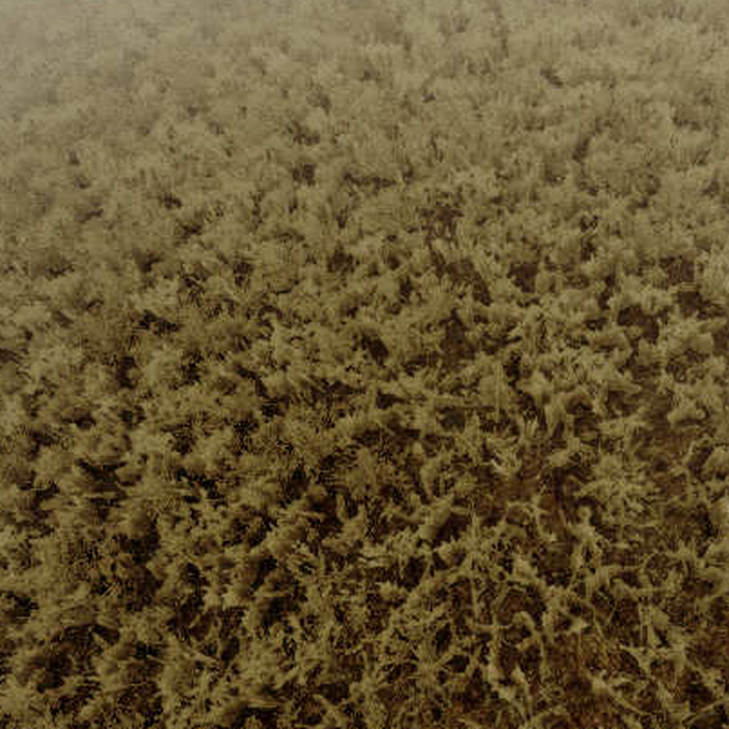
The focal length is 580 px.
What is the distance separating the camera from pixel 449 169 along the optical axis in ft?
20.3

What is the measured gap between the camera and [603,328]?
17.3 feet

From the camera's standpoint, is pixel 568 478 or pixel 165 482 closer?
pixel 568 478

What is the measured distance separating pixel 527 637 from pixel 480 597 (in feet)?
1.37

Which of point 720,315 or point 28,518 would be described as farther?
point 28,518

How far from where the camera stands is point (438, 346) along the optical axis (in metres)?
5.62

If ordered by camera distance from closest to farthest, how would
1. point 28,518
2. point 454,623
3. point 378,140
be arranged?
point 454,623 → point 28,518 → point 378,140

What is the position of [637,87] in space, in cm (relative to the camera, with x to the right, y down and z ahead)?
(311, -315, 607)

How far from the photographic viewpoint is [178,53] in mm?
9725

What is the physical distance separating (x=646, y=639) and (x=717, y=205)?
404 centimetres

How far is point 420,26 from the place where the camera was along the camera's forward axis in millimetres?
7704

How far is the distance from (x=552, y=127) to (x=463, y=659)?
553 centimetres

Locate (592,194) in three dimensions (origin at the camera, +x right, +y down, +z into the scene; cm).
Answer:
(254, -190, 609)

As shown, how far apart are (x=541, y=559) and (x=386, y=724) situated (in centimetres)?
159

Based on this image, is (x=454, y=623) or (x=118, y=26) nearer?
(x=454, y=623)

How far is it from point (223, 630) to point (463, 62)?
7468mm

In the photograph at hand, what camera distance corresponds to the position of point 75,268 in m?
7.68

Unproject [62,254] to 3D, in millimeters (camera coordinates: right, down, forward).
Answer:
(-3859, -1469, 7674)

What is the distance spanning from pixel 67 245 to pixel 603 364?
679cm

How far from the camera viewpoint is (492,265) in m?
5.37

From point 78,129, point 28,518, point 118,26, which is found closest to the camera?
point 28,518

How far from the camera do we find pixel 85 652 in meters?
5.29

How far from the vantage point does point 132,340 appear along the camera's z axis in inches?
265
